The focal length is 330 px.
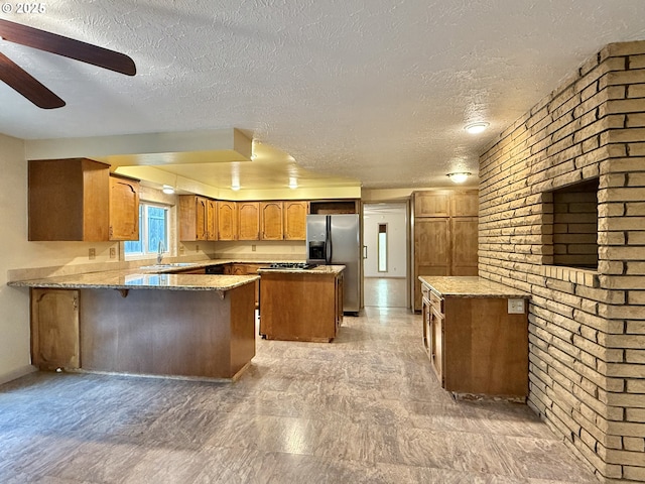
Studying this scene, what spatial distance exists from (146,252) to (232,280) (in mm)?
2609

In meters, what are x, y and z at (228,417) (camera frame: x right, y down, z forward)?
(-0.68, 1.27, 2.38)

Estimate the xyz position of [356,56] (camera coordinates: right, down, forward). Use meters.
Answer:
(0.18, -0.97, 1.72)

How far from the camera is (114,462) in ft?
6.27

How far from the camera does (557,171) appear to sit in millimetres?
2125

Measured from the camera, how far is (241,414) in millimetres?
2414

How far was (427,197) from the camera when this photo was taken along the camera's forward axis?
5.72 m

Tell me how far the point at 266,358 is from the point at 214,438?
1.47m

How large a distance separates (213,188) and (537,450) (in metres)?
5.65

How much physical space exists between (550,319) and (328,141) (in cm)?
234

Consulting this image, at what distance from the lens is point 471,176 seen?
16.4ft

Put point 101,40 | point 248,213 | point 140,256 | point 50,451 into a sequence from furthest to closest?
point 248,213, point 140,256, point 50,451, point 101,40

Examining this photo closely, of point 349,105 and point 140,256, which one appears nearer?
point 349,105

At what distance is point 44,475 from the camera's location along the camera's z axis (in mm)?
1809

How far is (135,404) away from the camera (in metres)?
2.59

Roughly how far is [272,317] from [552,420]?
302cm

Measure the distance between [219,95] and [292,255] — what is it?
14.7 ft

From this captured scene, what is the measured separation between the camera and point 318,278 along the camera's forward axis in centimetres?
417

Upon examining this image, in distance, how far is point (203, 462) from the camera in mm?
1902

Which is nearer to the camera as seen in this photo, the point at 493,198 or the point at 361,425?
the point at 361,425

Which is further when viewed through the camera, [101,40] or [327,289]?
[327,289]

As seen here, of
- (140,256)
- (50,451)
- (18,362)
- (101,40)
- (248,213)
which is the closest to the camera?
(101,40)

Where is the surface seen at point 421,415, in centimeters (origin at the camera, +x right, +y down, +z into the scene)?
(72, 127, 240)
